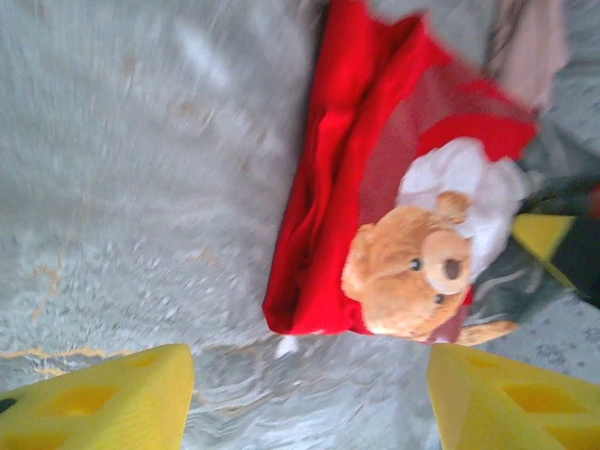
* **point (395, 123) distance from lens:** 22.7 cm
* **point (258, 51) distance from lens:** 18.4 cm
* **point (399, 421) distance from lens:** 43.4 cm
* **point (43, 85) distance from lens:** 12.3 cm
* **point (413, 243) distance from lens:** 25.1 cm
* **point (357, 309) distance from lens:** 23.9 cm
